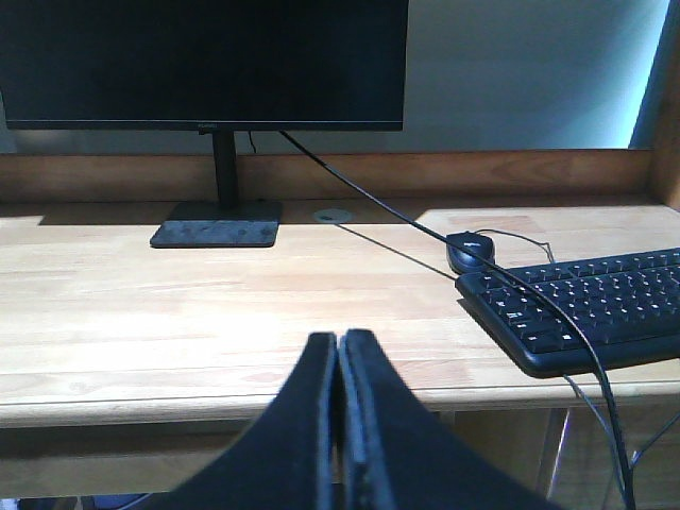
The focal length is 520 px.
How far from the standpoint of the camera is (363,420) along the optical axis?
0.275ft

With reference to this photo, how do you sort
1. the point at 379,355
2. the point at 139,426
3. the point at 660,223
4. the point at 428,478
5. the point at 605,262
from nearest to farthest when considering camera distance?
the point at 428,478
the point at 379,355
the point at 139,426
the point at 605,262
the point at 660,223

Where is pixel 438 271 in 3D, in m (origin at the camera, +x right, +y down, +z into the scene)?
(0.127, 0.043, 0.690)

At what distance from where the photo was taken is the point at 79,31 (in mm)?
680

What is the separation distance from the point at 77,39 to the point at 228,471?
75.5cm

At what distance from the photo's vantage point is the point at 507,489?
0.063 metres

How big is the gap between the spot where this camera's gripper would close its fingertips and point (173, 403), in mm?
384

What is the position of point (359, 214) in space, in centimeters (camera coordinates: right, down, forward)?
(3.1, -4.2, 87.9)

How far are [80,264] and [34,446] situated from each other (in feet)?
0.905

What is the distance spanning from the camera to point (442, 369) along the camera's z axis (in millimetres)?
498

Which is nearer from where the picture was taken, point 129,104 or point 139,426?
point 139,426

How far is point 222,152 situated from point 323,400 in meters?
0.792

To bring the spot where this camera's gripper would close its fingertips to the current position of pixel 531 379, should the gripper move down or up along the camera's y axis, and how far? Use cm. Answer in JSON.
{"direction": "down", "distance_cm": 9.8}

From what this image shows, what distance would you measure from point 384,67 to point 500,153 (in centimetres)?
33.2

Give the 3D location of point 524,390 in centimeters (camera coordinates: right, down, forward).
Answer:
(16.3, 13.5, 47.2)

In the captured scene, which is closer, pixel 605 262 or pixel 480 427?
pixel 480 427

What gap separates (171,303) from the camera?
1.995 feet

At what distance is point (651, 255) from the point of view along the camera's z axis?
0.650m

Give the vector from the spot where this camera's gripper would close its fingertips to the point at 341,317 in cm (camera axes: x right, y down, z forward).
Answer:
(0.0, 5.7, 46.3)

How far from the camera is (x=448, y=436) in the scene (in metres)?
0.071

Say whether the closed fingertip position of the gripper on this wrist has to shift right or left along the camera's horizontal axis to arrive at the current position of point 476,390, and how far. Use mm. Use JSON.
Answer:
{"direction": "right", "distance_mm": 121}

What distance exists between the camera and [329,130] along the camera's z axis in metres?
0.747

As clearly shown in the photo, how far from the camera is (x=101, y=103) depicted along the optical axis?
2.342 feet

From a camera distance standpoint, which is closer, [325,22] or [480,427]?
[480,427]

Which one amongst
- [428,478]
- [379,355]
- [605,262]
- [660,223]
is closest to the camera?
[428,478]

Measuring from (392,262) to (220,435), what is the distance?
1.050ft

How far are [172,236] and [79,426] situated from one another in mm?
339
